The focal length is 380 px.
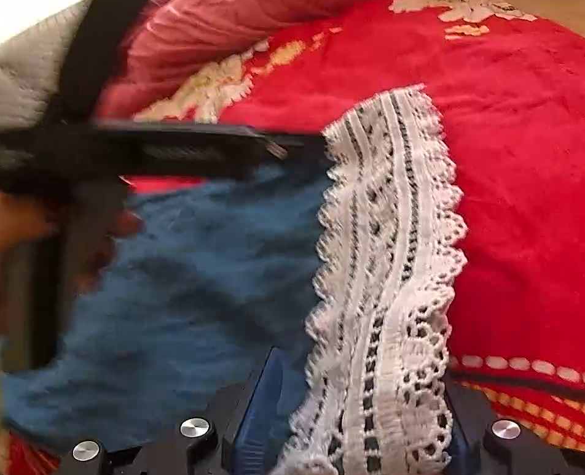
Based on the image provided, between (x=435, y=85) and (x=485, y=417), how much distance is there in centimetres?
23.1

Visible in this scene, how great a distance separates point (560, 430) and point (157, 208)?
1.012 feet

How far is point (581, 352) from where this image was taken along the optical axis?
0.084 metres

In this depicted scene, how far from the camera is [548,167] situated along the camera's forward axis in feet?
0.448

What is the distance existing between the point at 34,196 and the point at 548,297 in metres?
0.194

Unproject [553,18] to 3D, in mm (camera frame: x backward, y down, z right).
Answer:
(-273, -238, 256)

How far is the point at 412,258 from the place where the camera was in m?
0.122

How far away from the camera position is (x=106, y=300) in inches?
9.46

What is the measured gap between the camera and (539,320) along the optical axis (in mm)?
99

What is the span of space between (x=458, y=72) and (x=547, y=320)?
0.207 meters

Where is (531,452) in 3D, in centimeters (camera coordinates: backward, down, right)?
(-5.6, 4.4, 4.7)

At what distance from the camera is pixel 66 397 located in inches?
8.02

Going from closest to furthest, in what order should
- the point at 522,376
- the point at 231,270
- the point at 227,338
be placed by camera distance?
the point at 522,376 → the point at 227,338 → the point at 231,270

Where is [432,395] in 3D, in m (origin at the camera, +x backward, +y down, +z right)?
(-0.082, 0.039, 0.034)

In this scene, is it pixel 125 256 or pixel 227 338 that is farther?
pixel 125 256

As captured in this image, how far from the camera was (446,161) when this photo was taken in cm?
15.0

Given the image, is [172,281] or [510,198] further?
[172,281]

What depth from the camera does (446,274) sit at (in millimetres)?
107

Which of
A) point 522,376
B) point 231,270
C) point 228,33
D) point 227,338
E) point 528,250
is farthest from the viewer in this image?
point 228,33

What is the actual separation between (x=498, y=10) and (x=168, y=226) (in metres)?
0.380

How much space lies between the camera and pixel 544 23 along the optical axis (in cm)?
24.0

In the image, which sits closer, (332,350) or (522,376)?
(522,376)

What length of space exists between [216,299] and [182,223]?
0.096 m
